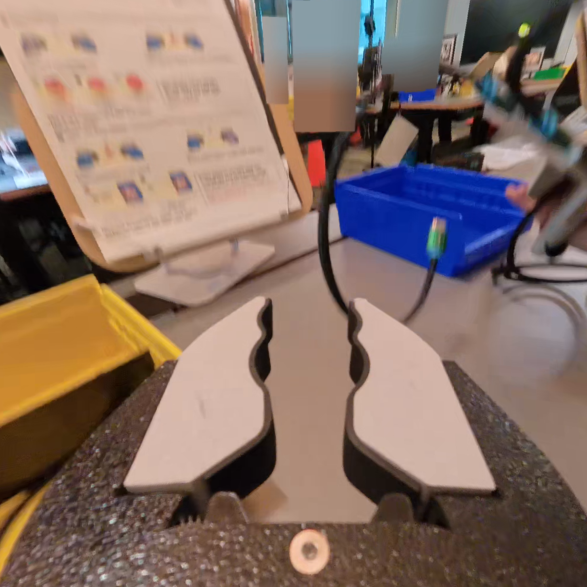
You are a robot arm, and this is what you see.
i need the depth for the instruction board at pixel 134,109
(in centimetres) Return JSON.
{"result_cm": 44.9}

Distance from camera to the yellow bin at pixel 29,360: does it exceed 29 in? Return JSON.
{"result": false}

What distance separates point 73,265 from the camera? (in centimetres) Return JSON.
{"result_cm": 238.1}

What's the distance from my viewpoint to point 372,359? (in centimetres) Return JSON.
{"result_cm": 9.0}

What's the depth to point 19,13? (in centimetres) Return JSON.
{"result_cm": 41.3}

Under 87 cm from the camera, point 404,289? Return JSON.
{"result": true}

